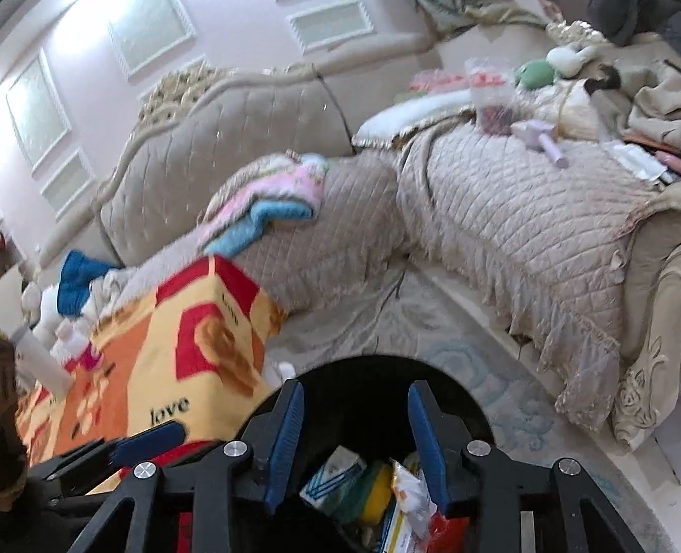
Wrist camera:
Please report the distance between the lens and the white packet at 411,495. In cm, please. 21.2 cm.
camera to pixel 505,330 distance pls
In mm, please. 764 mm.
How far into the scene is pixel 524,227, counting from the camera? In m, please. 0.524 m.
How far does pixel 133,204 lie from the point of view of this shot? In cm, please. 141.4 cm.
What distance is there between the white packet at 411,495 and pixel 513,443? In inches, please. 18.0 in.
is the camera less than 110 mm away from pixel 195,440 Nope.
